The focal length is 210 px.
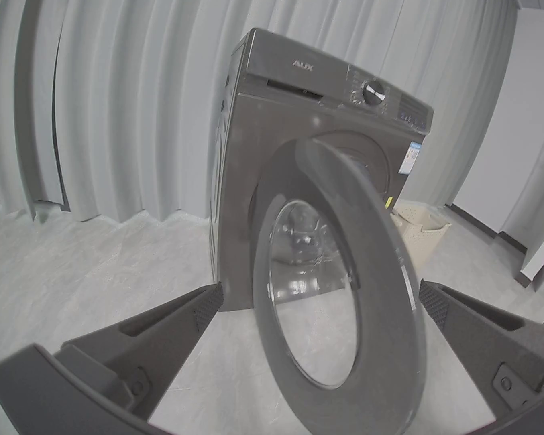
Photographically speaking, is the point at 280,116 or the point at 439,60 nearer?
the point at 280,116

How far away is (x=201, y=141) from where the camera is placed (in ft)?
2.968

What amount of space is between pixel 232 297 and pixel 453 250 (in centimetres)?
176.0

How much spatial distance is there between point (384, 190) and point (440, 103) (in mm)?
1305

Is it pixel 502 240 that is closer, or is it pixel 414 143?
pixel 414 143

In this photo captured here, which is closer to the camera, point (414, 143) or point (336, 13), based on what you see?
point (414, 143)

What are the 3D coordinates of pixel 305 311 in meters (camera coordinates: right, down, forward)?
(0.123, 0.387, 0.825)

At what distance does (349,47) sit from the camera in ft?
2.469

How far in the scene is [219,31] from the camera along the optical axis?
0.626m

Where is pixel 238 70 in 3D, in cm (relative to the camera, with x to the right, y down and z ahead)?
(-7.4, -27.0, 33.2)

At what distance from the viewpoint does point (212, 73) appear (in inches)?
28.79

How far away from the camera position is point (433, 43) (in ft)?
2.567

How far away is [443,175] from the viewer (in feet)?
5.504

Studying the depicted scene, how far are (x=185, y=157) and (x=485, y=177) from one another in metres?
2.978

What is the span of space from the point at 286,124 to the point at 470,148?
8.313 feet

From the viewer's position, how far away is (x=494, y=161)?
1462mm

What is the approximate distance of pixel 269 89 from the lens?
350 mm
